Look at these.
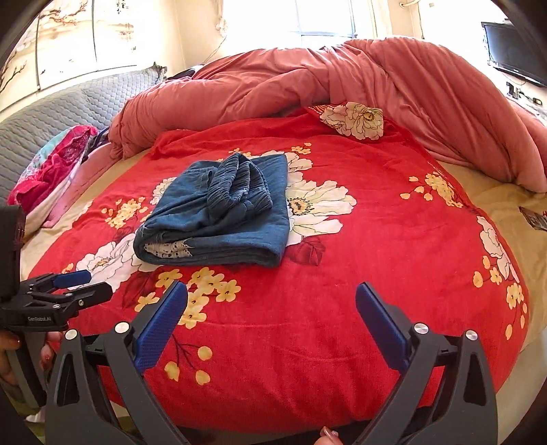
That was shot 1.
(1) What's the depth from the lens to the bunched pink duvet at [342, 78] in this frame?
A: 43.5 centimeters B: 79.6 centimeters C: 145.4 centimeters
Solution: A
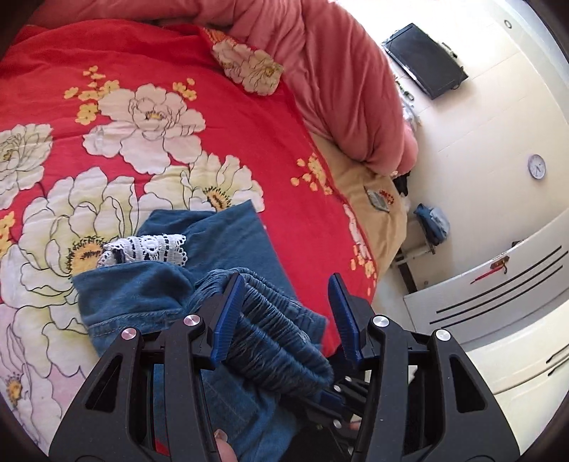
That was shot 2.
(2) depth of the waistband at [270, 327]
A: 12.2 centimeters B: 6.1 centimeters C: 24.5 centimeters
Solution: A
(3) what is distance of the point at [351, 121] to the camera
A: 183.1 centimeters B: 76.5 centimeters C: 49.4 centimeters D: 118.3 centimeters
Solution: C
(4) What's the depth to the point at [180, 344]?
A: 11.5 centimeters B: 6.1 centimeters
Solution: B
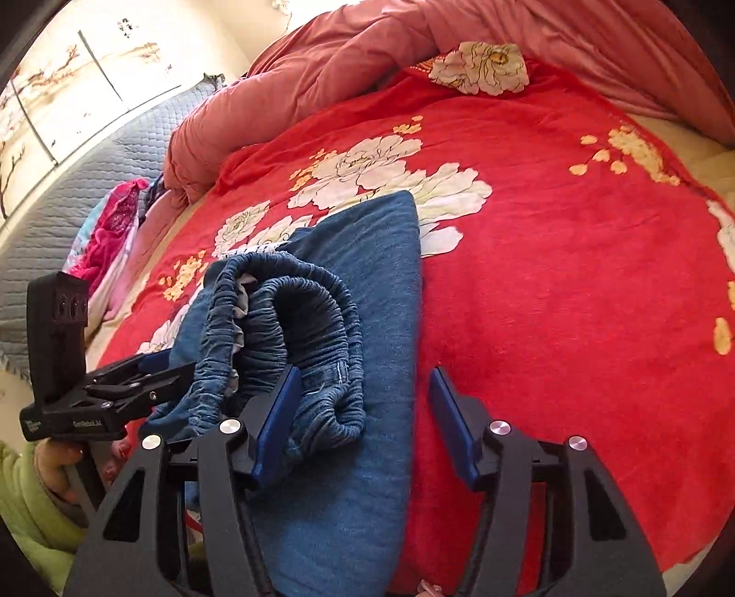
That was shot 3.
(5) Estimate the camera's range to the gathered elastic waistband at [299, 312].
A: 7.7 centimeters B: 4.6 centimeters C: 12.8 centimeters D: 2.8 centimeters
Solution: C
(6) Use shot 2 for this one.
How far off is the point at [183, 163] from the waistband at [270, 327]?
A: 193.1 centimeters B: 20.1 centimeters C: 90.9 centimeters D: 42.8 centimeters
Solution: B
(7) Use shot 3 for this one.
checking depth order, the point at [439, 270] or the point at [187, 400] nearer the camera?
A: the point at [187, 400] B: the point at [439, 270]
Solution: A
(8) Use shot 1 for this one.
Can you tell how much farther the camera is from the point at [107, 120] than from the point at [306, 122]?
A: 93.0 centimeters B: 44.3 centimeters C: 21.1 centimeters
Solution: B
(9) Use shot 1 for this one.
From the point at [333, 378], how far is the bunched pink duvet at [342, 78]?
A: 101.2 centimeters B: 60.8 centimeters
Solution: B
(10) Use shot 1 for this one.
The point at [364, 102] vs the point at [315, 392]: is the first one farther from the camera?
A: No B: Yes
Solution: B
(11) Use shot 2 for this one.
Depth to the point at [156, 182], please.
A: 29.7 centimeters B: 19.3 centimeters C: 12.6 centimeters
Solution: B
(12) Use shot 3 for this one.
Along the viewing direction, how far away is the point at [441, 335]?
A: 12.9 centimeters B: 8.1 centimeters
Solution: A
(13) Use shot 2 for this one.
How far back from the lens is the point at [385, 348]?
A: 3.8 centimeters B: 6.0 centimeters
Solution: B
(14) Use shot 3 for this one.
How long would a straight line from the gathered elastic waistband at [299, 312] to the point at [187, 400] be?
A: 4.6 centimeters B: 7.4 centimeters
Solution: B
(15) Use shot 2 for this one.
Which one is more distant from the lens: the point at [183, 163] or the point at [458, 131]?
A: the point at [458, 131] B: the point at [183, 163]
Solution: A
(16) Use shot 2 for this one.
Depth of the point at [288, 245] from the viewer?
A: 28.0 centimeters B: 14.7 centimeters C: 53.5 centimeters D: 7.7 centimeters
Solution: A
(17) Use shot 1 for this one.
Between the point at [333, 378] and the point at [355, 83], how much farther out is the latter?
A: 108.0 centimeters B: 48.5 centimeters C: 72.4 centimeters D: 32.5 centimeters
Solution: D
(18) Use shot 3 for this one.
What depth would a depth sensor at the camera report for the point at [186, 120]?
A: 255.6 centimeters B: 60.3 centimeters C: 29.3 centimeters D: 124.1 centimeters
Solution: B
